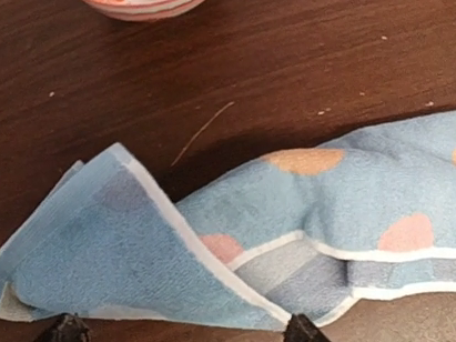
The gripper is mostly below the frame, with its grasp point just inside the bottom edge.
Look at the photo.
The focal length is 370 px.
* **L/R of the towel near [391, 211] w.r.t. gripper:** right
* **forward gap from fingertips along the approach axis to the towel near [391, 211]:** 77 millimetres
